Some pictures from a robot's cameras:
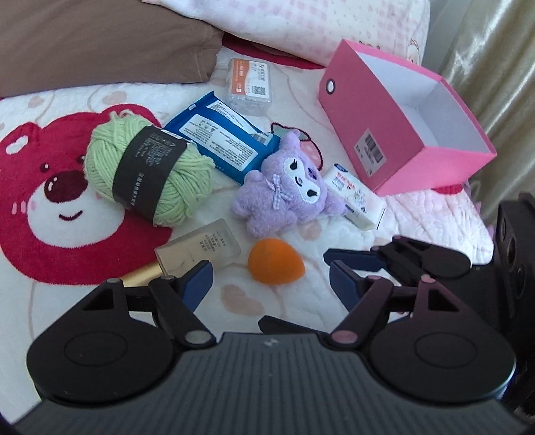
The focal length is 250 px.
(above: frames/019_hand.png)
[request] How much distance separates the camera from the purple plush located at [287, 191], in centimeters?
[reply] 22.9 cm.
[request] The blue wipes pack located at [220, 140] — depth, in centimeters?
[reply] 25.1 cm.
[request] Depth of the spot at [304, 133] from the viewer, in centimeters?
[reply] 31.7 cm.
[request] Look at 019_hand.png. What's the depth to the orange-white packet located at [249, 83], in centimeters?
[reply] 29.2 cm.
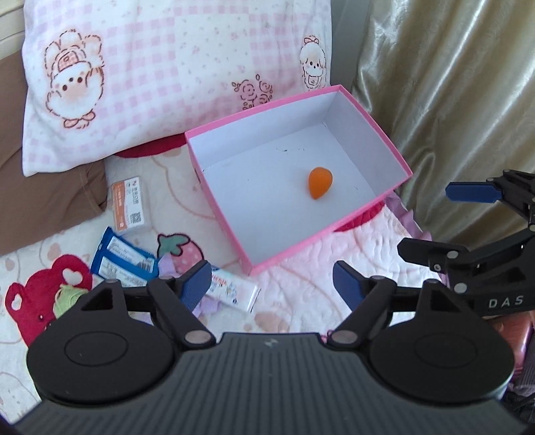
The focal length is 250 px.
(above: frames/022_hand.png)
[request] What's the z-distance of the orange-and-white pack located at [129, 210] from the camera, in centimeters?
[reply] 34.1 cm.
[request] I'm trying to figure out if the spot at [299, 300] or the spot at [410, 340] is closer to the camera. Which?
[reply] The spot at [410, 340].
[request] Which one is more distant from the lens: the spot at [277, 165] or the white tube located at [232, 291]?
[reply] The spot at [277, 165].
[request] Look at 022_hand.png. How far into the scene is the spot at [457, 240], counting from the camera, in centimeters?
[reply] 58.1 cm.
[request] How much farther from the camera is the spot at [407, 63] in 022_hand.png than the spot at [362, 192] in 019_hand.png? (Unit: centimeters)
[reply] 27.9 cm.
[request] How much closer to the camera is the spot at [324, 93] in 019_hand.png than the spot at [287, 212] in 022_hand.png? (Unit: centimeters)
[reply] 6.0 cm.
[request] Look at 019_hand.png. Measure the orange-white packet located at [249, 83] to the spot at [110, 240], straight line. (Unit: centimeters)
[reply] 24.3 cm.
